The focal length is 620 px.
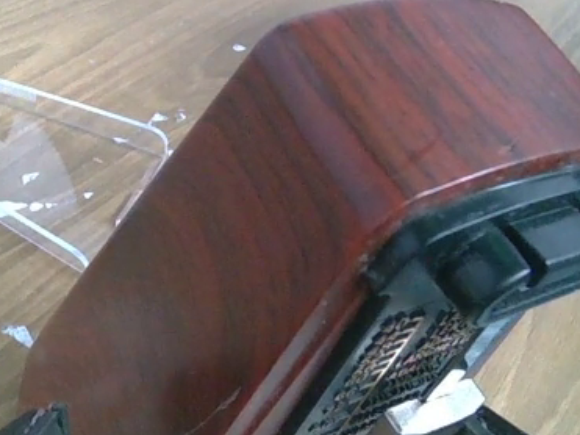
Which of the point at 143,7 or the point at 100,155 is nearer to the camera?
the point at 100,155

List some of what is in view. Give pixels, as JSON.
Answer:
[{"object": "metronome", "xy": [346, 219]}]

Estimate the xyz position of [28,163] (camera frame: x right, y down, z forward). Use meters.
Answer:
(-0.119, -0.025, 0.271)

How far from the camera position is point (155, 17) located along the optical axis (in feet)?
1.17

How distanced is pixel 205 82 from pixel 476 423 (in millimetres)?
282

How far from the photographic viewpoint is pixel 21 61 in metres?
0.30

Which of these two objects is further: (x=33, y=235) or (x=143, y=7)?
(x=143, y=7)

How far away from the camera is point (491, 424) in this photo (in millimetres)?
85

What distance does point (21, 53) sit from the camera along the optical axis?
30.6 cm

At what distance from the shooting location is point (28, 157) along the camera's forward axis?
0.27 meters

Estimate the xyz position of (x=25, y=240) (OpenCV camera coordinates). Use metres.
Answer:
(-0.110, 0.009, 0.249)

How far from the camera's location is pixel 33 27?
32.0cm

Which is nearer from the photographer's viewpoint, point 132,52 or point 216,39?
point 132,52

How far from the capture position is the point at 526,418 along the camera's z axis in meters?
0.28

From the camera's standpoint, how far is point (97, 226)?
26.4 cm

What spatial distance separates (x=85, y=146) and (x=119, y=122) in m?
0.02

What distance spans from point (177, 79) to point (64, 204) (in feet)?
0.34

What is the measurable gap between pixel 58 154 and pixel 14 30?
8.7 cm
